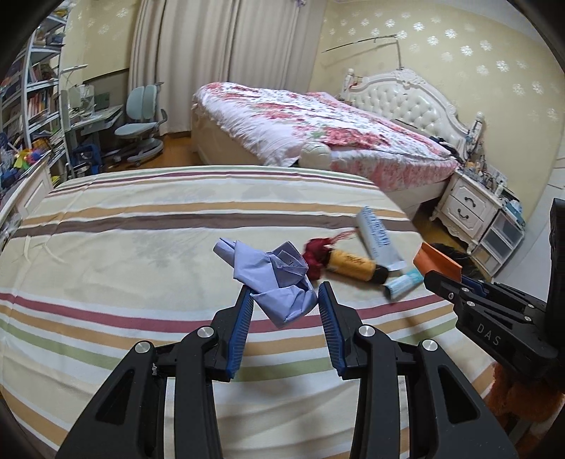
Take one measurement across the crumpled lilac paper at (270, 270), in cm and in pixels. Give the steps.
Physical size ≈ 3.5 cm
Edge pixels: (249, 289), (295, 248)
Apparent size = √((295 − 249)² + (289 − 248)²) = 62 px
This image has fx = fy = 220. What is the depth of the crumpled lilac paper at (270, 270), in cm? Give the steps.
Depth = focal length × physical size / apparent size = 220 × 3.5 / 62 = 12.4 cm
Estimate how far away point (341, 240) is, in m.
0.268
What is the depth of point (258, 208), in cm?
29.4
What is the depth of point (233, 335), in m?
0.077
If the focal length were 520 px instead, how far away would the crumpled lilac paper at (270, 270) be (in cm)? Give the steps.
Depth = focal length × physical size / apparent size = 520 × 3.5 / 62 = 29.4 cm
